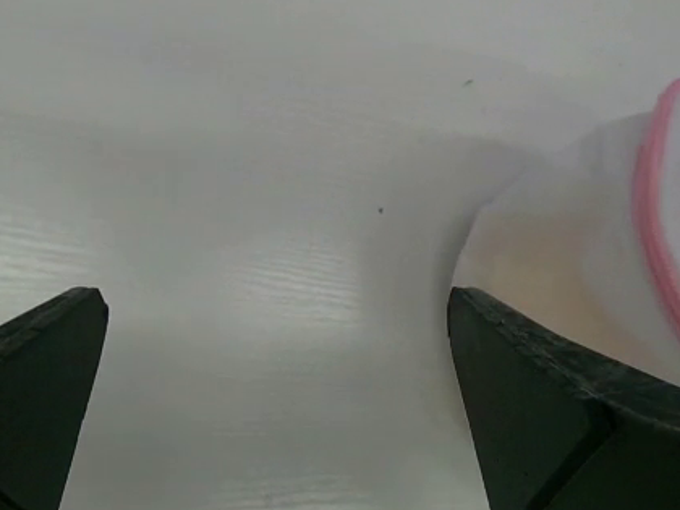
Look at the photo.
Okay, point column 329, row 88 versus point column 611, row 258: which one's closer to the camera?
point column 611, row 258

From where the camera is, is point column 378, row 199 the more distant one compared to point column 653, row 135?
yes

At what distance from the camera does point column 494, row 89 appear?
about 37.0 cm

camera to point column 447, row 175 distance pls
about 35.1 cm

